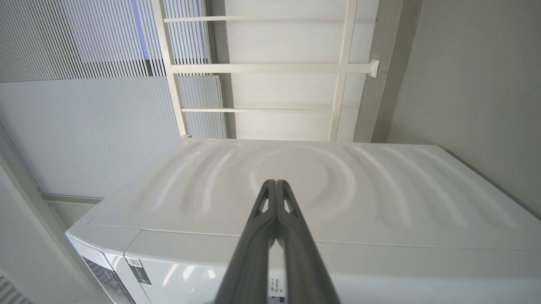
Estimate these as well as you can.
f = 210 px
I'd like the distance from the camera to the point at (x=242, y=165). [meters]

around 0.505 meters

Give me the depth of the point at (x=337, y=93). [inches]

around 36.3 inches

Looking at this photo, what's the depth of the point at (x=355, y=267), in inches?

around 10.5 inches

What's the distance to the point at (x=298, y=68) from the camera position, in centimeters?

around 89.2 centimeters

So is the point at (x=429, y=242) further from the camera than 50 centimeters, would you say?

no

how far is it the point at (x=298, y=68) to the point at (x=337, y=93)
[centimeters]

around 20.6 centimeters

